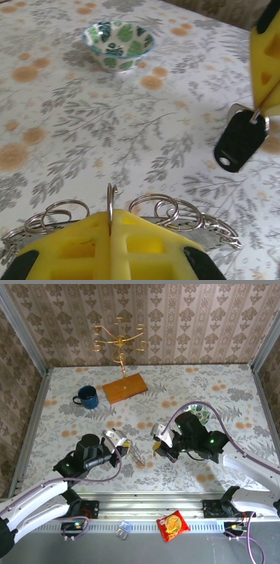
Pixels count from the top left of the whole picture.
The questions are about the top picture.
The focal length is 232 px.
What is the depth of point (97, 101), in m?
0.37
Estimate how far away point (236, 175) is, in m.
0.29
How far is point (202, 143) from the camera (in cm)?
32.6
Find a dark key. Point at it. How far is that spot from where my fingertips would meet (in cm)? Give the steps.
Where the fingertips would meet: pixel (110, 222), depth ≈ 9.4 cm
Dark key: pixel (239, 140), depth ≈ 13.2 cm
Forward = object depth - fingertip depth = 13.2 - 9.4 = 3.8 cm
Right of the fingertips ≈ 7.5 cm
Down from the fingertips ≈ -3.3 cm
Total distance = √(forward² + right² + down²) = √(3.8² + 7.5² + (-3.3)²) = 9.0 cm
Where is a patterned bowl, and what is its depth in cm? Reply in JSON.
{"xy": [118, 43], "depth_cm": 44.2}
